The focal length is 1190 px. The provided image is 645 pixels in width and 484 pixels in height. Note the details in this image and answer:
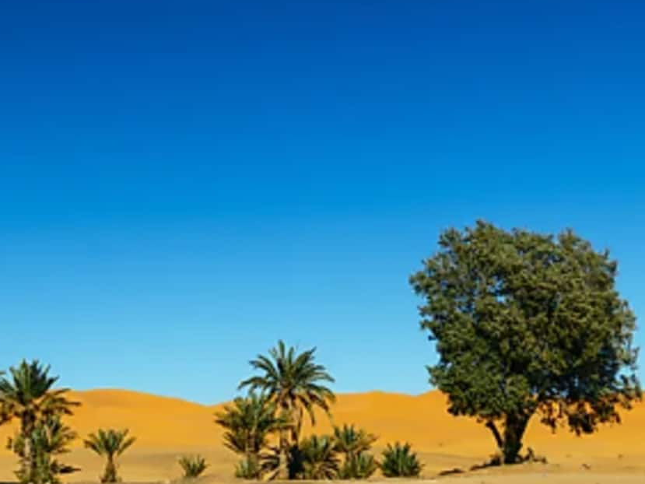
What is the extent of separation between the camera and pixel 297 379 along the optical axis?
5440cm

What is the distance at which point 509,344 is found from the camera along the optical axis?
5023 centimetres

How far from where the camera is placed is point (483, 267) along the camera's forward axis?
51857mm

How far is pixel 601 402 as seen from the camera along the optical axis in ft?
173

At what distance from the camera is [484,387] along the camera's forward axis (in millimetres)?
50171

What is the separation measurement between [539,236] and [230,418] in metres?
16.2

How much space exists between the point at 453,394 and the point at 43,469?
18.1 meters

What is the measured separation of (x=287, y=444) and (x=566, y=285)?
48.0 ft

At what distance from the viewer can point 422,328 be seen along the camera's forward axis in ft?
175

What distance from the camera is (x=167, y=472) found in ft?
231

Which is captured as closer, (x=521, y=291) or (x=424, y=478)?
(x=424, y=478)

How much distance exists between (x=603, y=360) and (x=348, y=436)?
1150 centimetres

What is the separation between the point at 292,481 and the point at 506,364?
12.0 metres

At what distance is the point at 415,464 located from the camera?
50828mm

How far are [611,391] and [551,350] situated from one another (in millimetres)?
3995

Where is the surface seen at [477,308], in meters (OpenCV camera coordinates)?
(6.62, 2.86, 51.49)

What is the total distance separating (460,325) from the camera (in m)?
51.5

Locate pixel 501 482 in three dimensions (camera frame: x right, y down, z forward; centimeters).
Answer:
(517, 698, 3489)

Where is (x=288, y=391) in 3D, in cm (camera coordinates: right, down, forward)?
(-158, 683, 5451)

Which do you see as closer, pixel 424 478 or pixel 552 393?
pixel 424 478
